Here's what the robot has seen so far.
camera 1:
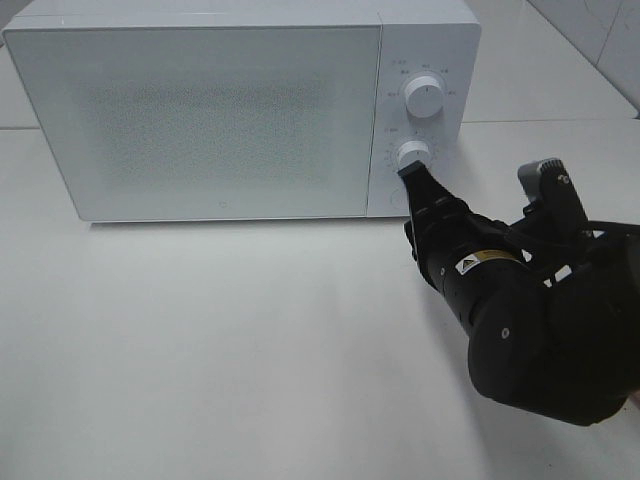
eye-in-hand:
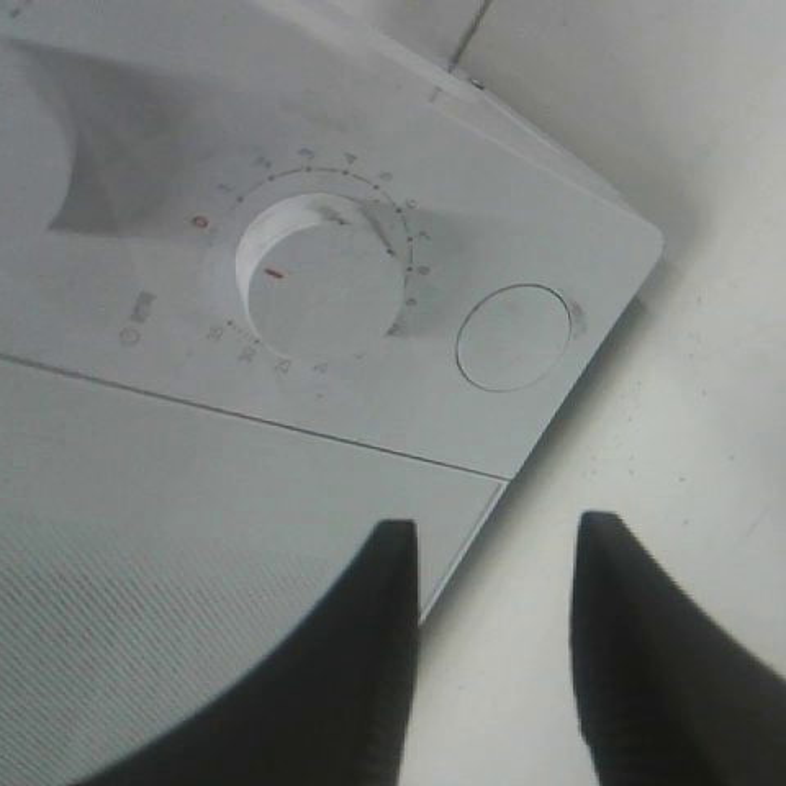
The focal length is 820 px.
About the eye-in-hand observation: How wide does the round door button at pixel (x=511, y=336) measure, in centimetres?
3.6 cm.
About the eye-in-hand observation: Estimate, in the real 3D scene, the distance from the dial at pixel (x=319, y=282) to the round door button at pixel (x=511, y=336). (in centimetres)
6.6 cm.
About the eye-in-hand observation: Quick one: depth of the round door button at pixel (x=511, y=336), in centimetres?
23.3 cm.
